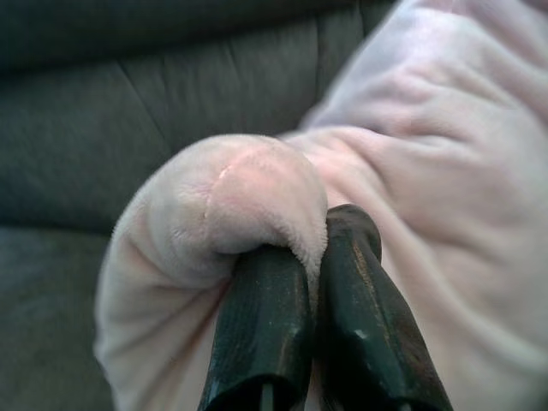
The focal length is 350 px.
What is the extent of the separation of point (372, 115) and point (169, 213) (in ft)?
0.30

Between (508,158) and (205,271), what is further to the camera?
(508,158)

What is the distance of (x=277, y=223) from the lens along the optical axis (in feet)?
0.21

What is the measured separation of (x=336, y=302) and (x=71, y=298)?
0.45 metres

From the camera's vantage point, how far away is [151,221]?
0.08 m

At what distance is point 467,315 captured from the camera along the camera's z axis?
0.330ft

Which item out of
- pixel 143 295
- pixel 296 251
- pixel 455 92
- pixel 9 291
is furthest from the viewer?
pixel 9 291

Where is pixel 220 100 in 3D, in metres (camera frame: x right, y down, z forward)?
(-0.086, -0.157, 0.528)

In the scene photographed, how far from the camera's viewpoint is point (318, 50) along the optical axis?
0.59 meters

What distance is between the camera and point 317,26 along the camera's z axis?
1.910 ft

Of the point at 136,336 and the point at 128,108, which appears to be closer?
the point at 136,336

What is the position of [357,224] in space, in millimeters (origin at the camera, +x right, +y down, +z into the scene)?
(18, 5, 79)

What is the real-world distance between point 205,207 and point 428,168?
0.08m

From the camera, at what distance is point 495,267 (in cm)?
10.4

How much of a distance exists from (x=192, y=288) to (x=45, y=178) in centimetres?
46.9

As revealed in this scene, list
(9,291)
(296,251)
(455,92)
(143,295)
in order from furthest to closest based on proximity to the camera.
(9,291) → (455,92) → (143,295) → (296,251)

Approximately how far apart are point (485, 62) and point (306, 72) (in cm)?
48.4

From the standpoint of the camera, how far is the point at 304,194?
0.237ft

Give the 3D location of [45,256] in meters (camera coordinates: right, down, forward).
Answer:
(-0.308, 0.071, 0.460)

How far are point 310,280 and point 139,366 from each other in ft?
0.25

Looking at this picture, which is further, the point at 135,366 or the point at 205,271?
the point at 135,366

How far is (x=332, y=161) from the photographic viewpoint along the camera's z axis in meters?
0.12

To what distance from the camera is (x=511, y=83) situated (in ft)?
0.41
